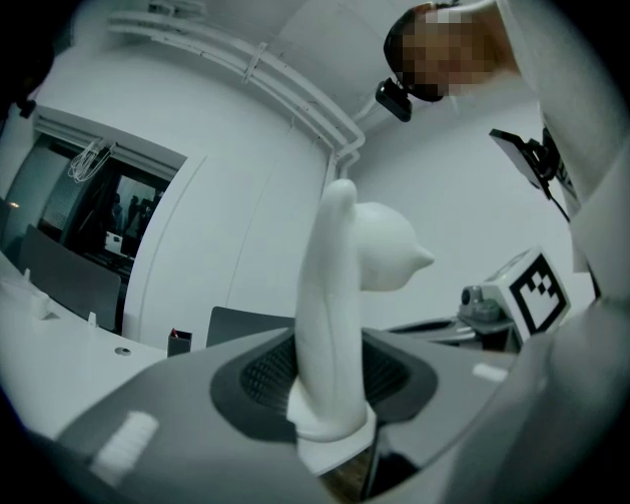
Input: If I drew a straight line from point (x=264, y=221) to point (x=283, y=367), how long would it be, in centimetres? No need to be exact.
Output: 104 centimetres
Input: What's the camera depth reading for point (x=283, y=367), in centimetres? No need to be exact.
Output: 8 centimetres
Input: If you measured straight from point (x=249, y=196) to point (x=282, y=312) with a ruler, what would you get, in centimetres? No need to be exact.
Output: 84 centimetres
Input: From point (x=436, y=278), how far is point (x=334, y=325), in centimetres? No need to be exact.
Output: 108 centimetres
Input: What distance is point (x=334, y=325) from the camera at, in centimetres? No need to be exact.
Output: 8 centimetres
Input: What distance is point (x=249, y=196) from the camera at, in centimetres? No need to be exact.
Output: 98 centimetres
